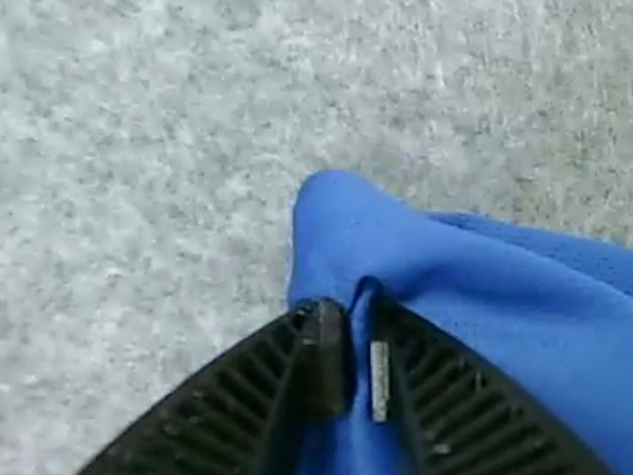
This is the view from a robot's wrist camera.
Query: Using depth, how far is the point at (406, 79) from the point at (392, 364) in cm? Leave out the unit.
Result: 4.9
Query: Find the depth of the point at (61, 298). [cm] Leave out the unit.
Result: 12.9
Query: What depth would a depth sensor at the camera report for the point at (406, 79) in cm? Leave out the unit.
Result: 13.3
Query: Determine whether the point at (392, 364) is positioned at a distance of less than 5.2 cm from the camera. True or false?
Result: false
